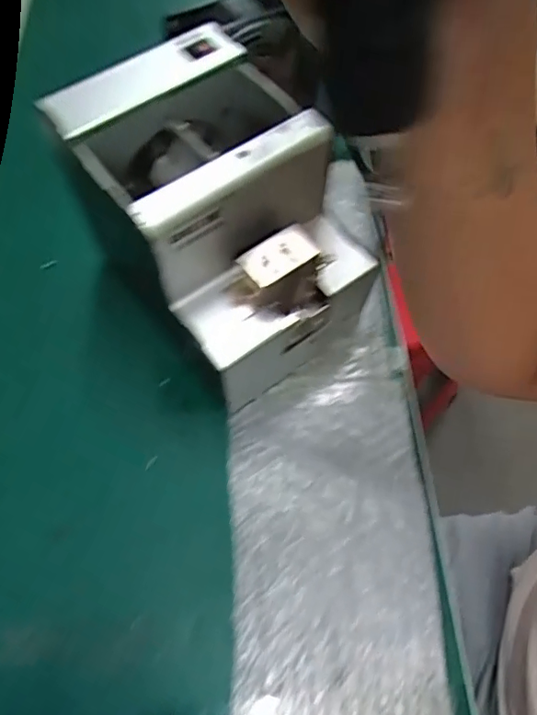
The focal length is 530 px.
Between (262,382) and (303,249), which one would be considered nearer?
(303,249)

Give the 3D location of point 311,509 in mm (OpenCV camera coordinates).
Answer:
(27, 97, 338)

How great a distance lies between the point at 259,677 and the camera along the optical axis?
30.1cm

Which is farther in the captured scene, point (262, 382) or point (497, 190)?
point (262, 382)

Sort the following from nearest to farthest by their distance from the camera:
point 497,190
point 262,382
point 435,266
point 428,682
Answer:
1. point 497,190
2. point 435,266
3. point 428,682
4. point 262,382

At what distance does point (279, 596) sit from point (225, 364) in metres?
0.14

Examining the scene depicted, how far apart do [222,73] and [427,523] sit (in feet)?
1.01

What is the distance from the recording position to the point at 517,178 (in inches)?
8.41

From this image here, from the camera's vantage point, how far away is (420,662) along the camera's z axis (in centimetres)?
30.4

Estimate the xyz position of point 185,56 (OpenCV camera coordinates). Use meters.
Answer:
(-0.051, -0.183, 0.323)

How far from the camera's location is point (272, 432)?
0.36m

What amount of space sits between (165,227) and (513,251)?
0.17m

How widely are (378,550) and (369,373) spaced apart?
12.5cm

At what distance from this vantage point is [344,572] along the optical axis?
1.067 feet

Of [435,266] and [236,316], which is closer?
[435,266]

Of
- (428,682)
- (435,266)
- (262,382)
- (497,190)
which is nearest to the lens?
(497,190)

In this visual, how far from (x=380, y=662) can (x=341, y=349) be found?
8.08 inches

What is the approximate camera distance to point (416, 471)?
0.35 metres

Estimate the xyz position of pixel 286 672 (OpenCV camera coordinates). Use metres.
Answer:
(0.010, 0.179, 0.303)

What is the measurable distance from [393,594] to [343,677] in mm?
54

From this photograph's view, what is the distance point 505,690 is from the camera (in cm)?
40.5

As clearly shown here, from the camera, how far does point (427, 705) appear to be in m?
0.30

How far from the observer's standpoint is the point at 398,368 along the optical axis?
1.289ft
